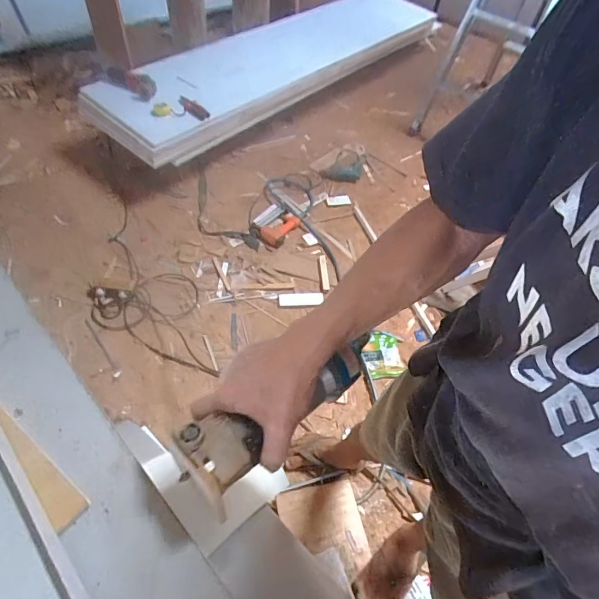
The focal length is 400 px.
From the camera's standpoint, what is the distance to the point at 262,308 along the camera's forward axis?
61.28 inches

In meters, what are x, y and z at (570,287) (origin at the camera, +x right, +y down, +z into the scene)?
(0.155, -0.007, 0.229)

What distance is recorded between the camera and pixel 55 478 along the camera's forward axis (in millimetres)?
390

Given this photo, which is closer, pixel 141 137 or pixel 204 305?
pixel 204 305

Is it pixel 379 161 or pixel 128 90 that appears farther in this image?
pixel 379 161

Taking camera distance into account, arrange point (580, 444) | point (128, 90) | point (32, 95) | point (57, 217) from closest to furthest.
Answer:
point (580, 444)
point (57, 217)
point (128, 90)
point (32, 95)

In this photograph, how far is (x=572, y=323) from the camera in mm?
223

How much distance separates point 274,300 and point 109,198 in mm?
980

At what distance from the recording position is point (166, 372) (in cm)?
138.5

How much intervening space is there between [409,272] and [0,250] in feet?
5.545

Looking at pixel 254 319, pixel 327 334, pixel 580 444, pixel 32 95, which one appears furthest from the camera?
pixel 32 95

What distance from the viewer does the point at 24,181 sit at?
1777 millimetres

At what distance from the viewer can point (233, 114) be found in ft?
6.653

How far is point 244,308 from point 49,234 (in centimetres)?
85.9

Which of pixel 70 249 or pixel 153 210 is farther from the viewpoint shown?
pixel 153 210

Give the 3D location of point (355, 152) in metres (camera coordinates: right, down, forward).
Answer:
(0.331, -0.861, 2.340)

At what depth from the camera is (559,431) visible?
243 millimetres

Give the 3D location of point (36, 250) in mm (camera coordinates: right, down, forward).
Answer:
(-1040, -195, 1579)

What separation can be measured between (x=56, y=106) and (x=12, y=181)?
708 mm

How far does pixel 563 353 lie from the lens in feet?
0.723

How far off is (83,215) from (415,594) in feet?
5.933

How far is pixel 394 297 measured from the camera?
396 mm

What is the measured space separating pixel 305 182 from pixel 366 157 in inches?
16.94
